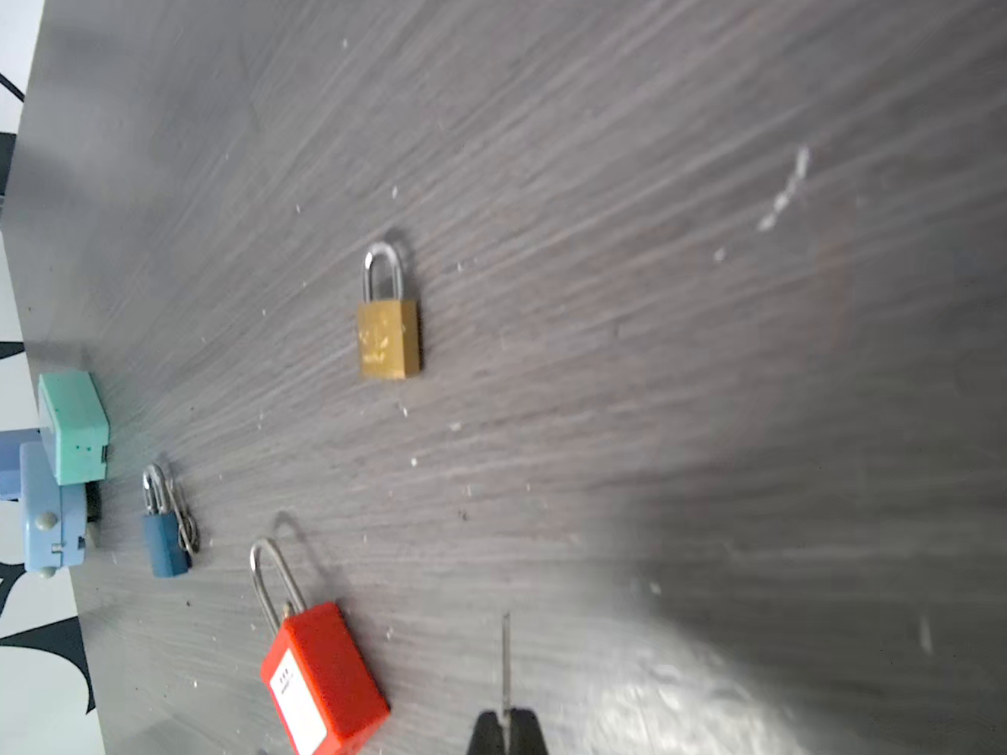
farther target (the small brass padlock seen at [384, 317], the blue padlock seen at [171, 532]): blue padlock
distance between the small brass padlock seen at [384, 317] and the red padlock seen at [334, 710] (m): 0.120
the small brass padlock seen at [384, 317] max extent (m): 0.039
